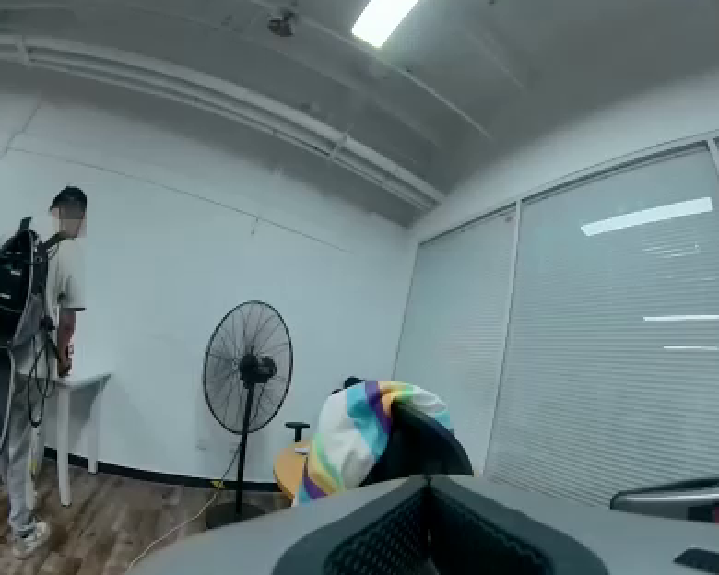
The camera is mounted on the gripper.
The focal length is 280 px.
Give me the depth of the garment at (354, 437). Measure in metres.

0.362 meters

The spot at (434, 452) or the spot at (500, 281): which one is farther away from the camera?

the spot at (500, 281)

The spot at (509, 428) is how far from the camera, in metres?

1.082 meters

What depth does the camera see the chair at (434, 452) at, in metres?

0.335 meters

